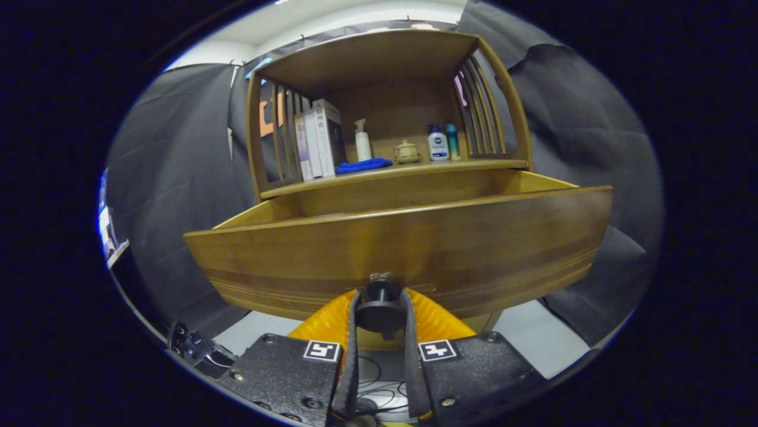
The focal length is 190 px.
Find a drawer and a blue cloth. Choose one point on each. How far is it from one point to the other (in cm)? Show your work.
Drawer: pixel (482, 236), depth ≈ 13.2 cm
Blue cloth: pixel (372, 163), depth ≈ 56.6 cm
Offset across the image ≈ 23.0 cm
Depth offset = 56.6 − 13.2 = 43.4 cm
Distance = √(offset across the image² + depth offset²) = √(23.0² + 43.4²) = 49.1 cm
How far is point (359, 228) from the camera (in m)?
0.14
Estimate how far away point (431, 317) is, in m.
0.10
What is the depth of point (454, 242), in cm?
13.5
